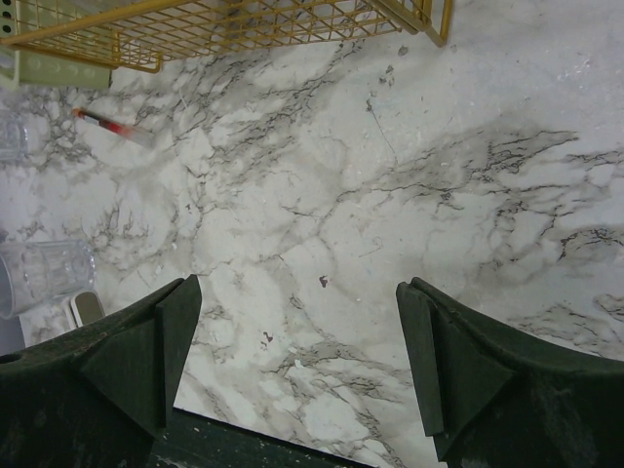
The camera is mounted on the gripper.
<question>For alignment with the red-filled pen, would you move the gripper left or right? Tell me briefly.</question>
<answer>Easy: left.</answer>
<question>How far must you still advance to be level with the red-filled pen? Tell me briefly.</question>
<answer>Around 229 millimeters forward.</answer>
